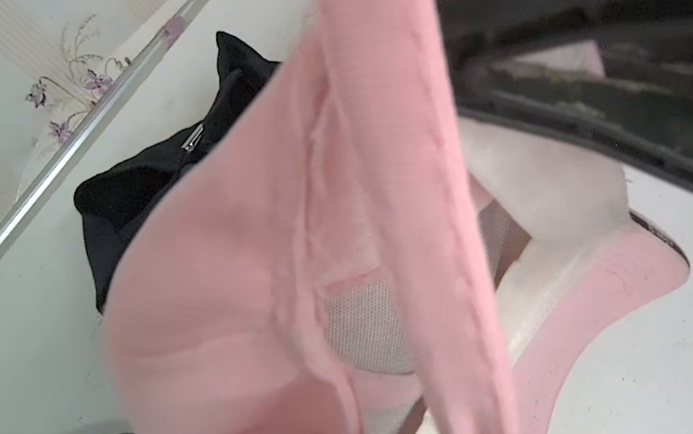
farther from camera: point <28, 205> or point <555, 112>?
Point <28, 205>.

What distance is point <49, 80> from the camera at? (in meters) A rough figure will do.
0.61 m.

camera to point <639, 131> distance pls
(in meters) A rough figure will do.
0.08 m.

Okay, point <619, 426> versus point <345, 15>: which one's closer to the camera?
Point <345, 15>.

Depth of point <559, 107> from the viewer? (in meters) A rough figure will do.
0.08 m.

